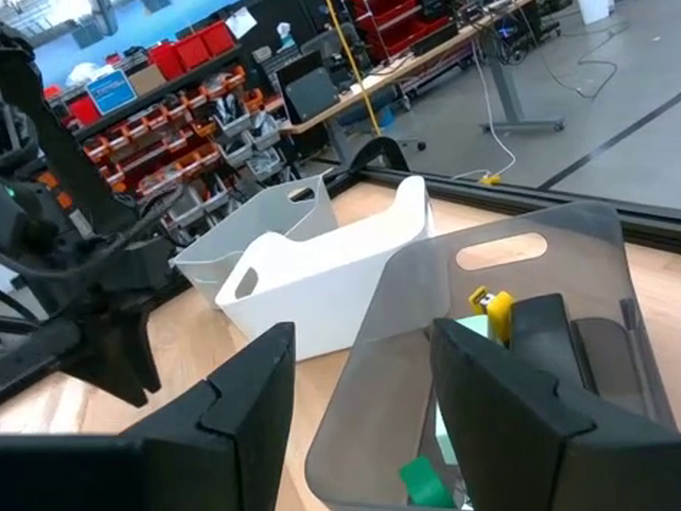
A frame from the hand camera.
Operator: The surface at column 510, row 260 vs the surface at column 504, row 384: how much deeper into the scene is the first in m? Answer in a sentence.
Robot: The distance from the camera to the surface at column 510, row 260 exceeds that to the surface at column 504, row 384 by 0.24 metres.
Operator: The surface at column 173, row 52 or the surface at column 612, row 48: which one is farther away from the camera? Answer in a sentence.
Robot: Looking at the surface at column 173, row 52 and the surface at column 612, row 48, the one further back is the surface at column 612, row 48.
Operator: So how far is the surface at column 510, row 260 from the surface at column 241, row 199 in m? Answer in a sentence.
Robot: The surface at column 241, row 199 lies at a distance from the surface at column 510, row 260 of about 2.12 metres.
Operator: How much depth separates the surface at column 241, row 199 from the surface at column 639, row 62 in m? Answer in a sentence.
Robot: With the surface at column 241, row 199 set to zero depth, the surface at column 639, row 62 sits at 0.84 metres.
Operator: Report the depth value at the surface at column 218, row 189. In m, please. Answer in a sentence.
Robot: Relative to the camera, the surface at column 218, row 189 sits at a depth of 2.28 metres.
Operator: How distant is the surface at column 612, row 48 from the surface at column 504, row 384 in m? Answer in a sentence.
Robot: In the real scene, the surface at column 504, row 384 and the surface at column 612, row 48 are separated by 4.45 metres, point to point.
